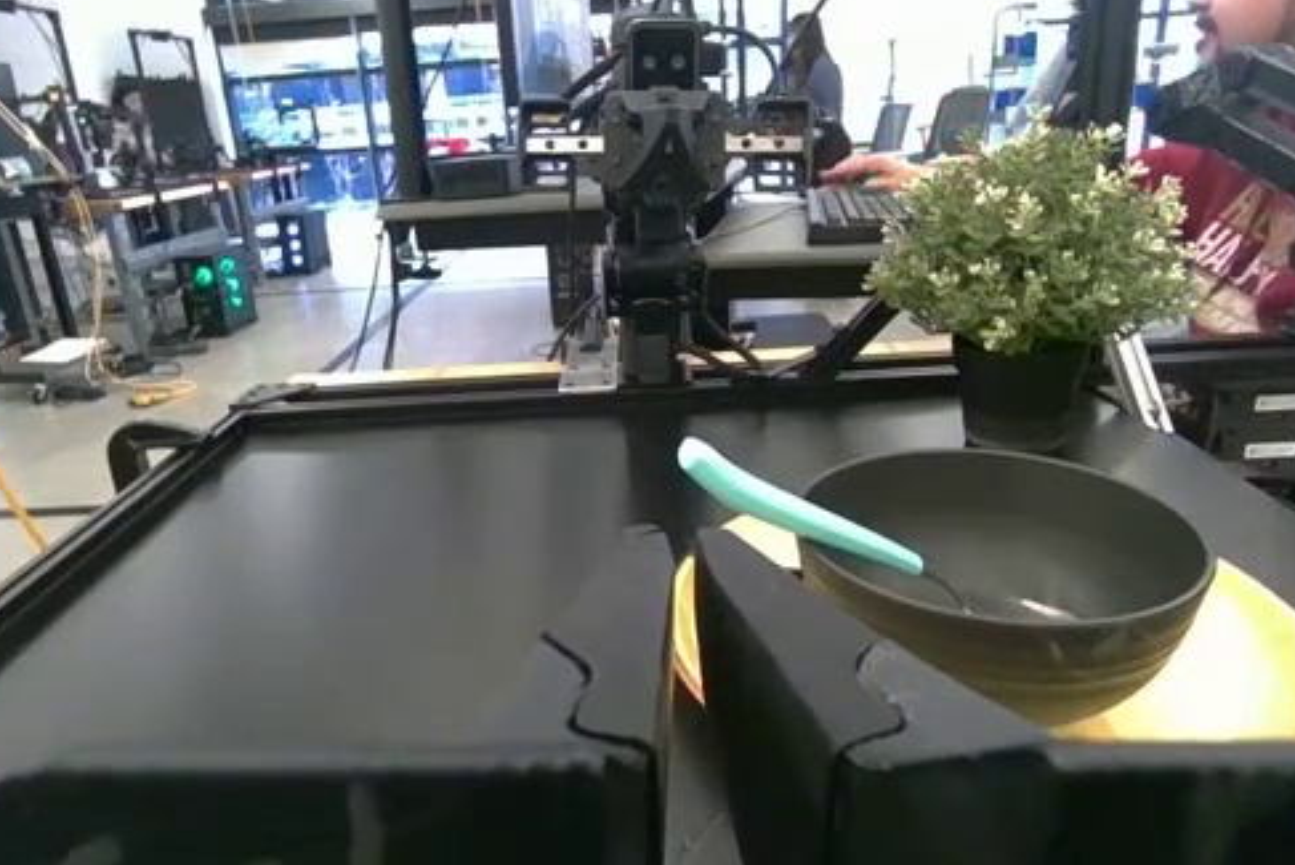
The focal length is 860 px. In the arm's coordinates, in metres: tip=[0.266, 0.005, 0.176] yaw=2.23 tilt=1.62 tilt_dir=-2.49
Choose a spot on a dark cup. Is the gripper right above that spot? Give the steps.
Dark cup: pixel (1027, 576)
Where the gripper would land: below the picture
Gap right in the picture ≈ 0.159 m
Gap up in the picture ≈ 0.230 m
Picture right, in the arm's axes = (cos(yaw), sin(yaw)) = (cos(2.23), sin(2.23)) = (-0.612, 0.790)
Picture up, in the arm's axes = (-sin(yaw), cos(yaw)) = (-0.790, -0.612)
Move = gap right × picture right + gap up × picture up = 0.159 × (-0.612, 0.790) + 0.230 × (-0.790, -0.612) = (-0.279, -0.015) m
New position = tip + move = (0.266, 0.005) + (-0.279, -0.015) = (-0.013, -0.010) m
Distance to move = √((-0.279)² + (-0.015)²) = 0.279 m
Lined up (within 0.02 m)? 0.279 ≥ 0.02, so no
